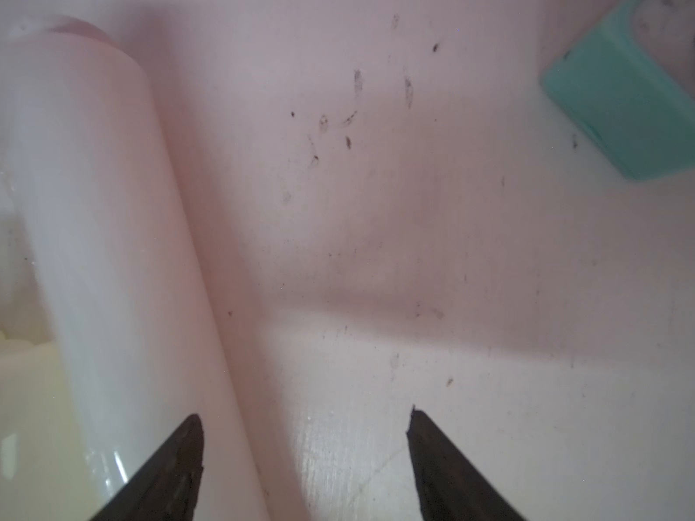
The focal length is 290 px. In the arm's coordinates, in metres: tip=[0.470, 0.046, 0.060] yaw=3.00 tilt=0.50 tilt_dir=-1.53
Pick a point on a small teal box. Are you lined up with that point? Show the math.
Small teal box: pixel (637, 99)
Spot straight below the gripper: (322, 375)
Error right in the picture ≈ 0.115 m
Error up in the picture ≈ 0.106 m
Picture right, in the arm's axes = (cos(yaw), sin(yaw)) = (cos(3.00), sin(3.00)) = (-0.990, 0.141)
Picture up, in the arm's axes = (-sin(yaw), cos(yaw)) = (-0.141, -0.990)
Move = error right * picture right + error up * picture up = 0.115 * (-0.990, 0.141) + 0.106 * (-0.141, -0.990) = (-0.129, -0.089) m
Target = tip + move = (0.470, 0.046) + (-0.129, -0.089) = (0.341, -0.043) m
Distance to move = sqrt((-0.129)^2 + (-0.089)^2) = 0.157 m
Lined up (within 0.02 m)? 0.157 >= 0.02, so no
